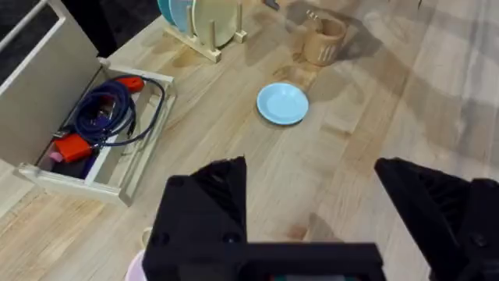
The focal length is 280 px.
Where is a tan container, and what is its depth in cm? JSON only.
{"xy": [323, 43], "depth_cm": 46.3}
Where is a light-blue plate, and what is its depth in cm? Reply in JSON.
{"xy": [281, 100], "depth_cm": 44.6}
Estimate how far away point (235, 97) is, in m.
0.448
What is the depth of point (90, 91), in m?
0.372
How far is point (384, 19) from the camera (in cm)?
57.4
